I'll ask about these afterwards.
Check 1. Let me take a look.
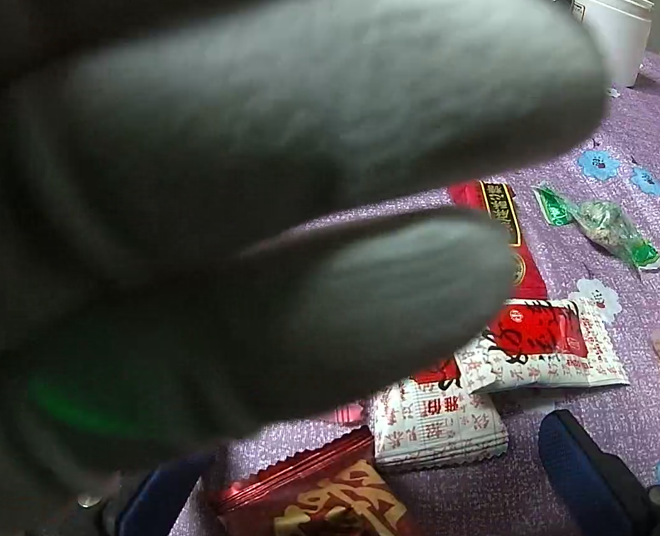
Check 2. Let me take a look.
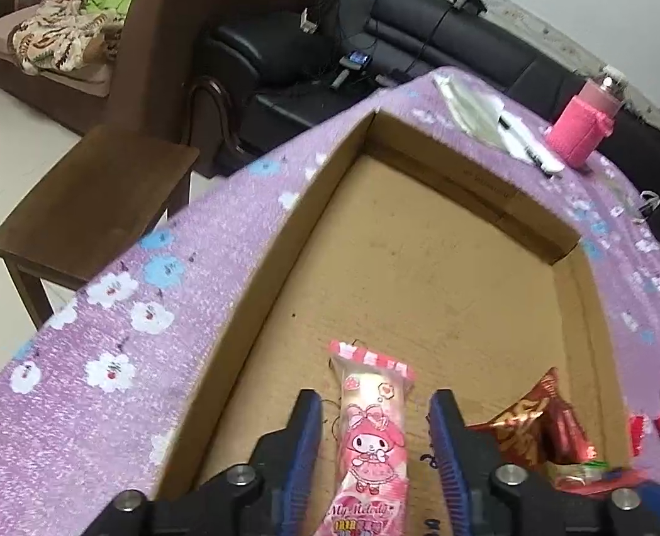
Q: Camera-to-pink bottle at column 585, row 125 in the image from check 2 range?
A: 475 millimeters.
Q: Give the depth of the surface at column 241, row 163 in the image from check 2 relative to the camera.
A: 1281 millimeters.
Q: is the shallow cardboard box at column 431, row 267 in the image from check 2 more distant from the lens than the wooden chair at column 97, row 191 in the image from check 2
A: No.
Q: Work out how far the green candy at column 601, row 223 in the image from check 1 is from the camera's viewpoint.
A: 140 millimeters.
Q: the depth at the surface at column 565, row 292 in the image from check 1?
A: 133 millimeters.
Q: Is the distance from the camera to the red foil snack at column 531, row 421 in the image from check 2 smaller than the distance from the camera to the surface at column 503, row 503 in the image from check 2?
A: No.
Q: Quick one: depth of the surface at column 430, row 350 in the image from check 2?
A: 189 millimeters.
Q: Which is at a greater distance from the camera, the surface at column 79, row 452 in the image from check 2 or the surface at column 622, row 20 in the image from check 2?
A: The surface at column 622, row 20 in the image from check 2.
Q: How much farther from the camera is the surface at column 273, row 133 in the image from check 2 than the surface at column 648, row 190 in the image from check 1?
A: 982 millimeters.
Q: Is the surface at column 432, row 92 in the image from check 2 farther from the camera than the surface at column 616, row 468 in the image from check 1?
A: Yes.
